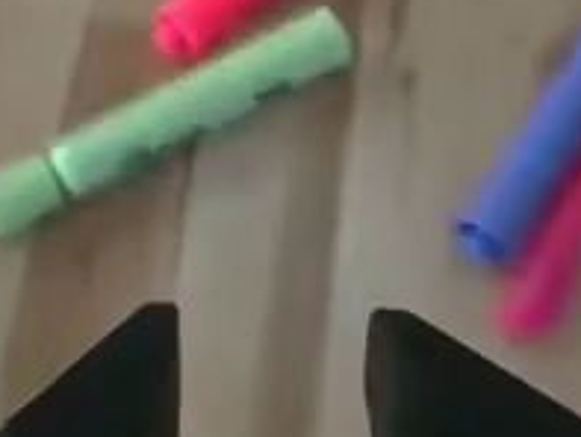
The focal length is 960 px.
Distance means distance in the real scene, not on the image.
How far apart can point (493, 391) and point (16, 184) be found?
20.2 centimetres

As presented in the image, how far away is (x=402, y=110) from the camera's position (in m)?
0.293

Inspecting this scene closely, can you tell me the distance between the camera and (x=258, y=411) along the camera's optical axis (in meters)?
0.260

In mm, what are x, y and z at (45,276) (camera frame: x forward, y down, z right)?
(271, 17, -71)

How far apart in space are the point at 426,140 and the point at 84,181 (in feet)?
0.335

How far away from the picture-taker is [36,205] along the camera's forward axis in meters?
0.267

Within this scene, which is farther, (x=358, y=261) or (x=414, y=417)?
(x=358, y=261)

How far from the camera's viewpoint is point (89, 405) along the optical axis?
0.077 metres

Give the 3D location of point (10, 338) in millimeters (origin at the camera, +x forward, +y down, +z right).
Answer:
(264, 34, -79)

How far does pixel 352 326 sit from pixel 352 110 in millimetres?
67

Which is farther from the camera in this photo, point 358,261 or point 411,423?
point 358,261

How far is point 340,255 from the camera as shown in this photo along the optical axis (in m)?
0.276

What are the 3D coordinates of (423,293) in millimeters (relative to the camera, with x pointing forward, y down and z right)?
(273, 21, 36)

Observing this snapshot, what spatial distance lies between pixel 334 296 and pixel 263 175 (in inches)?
1.65

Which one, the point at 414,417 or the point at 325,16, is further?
the point at 325,16

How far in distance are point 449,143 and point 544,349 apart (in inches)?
2.58

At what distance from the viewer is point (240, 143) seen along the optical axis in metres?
0.288

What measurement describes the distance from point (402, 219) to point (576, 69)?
0.219 ft

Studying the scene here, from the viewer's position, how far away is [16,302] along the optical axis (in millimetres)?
268

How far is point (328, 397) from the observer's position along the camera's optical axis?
10.30 inches

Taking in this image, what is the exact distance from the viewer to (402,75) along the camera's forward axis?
29.8 cm
